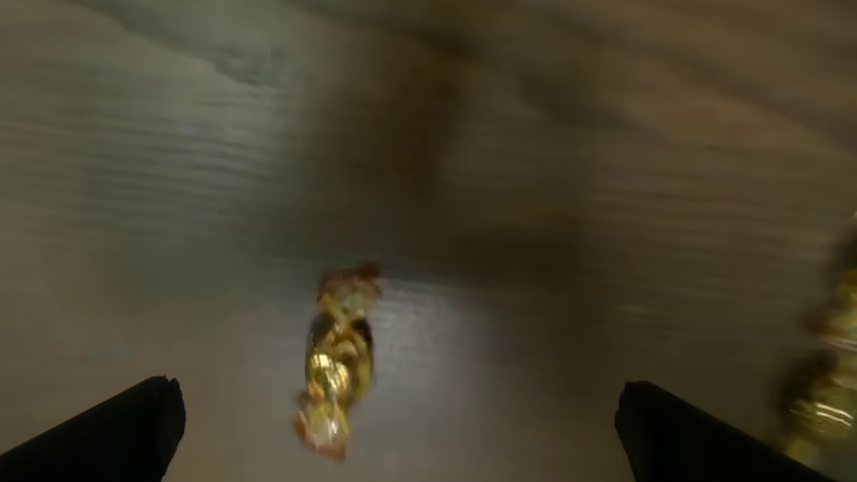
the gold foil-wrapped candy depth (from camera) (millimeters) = 137
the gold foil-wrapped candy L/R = left
